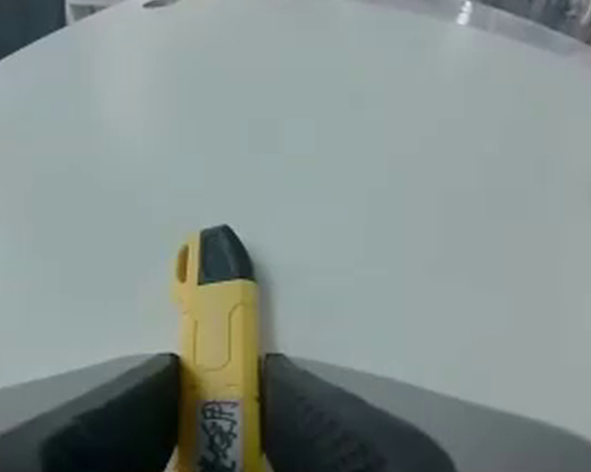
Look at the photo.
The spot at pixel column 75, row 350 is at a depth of fourteen centimetres.
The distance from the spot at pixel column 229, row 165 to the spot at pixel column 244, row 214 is five centimetres.
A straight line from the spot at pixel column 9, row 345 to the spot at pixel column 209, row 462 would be twelve centimetres long.
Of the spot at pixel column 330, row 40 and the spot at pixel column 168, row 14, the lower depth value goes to the spot at pixel column 330, row 40.
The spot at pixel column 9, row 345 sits thirteen centimetres from the camera.
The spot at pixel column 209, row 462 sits ten centimetres from the camera.
